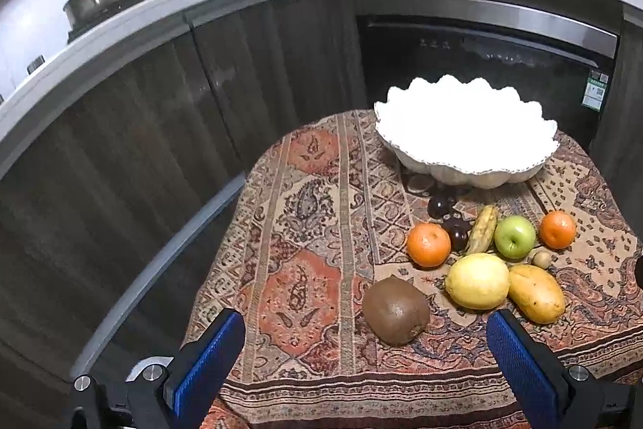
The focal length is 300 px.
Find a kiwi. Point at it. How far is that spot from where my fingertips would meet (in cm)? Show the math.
Where the fingertips would meet: pixel (364, 304), depth ~ 13.1 cm
Kiwi: pixel (396, 311), depth ~ 24.1 cm
Ahead = object depth - fingertip depth = 24.1 - 13.1 = 11.0 cm
Right of the fingertips ~ 2.7 cm
Down from the fingertips ~ 3.6 cm
Total distance = sqrt(ahead**2 + right**2 + down**2) = sqrt(11.0**2 + 2.7**2 + 3.6**2) = 11.9 cm
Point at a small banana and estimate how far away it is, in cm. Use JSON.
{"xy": [482, 233], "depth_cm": 30.7}
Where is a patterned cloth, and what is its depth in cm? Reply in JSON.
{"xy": [327, 423], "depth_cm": 21.6}
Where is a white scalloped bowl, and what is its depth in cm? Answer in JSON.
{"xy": [474, 133], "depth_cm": 46.6}
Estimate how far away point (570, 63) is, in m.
0.41
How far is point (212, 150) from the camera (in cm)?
48.0
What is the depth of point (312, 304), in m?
0.30
